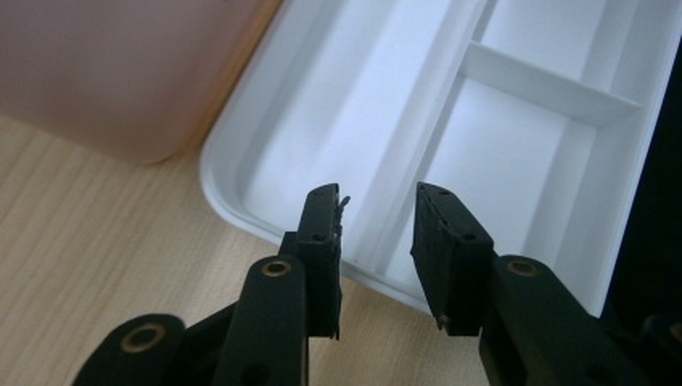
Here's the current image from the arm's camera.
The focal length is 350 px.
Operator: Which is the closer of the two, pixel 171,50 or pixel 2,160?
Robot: pixel 171,50
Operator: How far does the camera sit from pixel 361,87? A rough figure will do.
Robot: 170 millimetres
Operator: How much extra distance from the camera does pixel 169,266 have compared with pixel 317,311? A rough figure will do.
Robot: 77 millimetres
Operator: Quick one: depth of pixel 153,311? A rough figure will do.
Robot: 151 millimetres
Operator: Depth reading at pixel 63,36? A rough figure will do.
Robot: 93 millimetres
